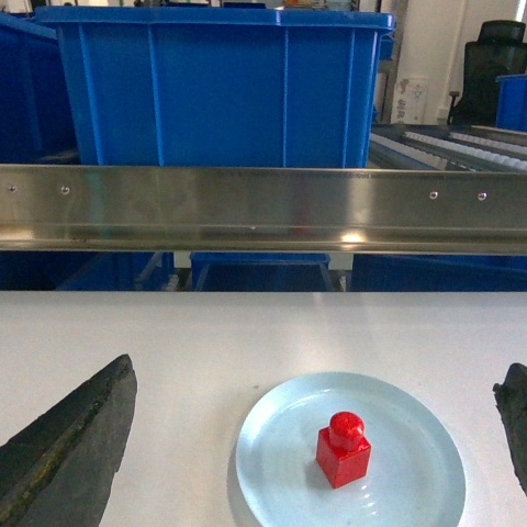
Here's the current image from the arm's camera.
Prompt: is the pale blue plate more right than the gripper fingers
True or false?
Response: true

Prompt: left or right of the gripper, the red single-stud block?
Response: right

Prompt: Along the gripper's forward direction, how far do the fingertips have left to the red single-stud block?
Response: about 5.6in

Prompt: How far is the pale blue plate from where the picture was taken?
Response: about 13.6in

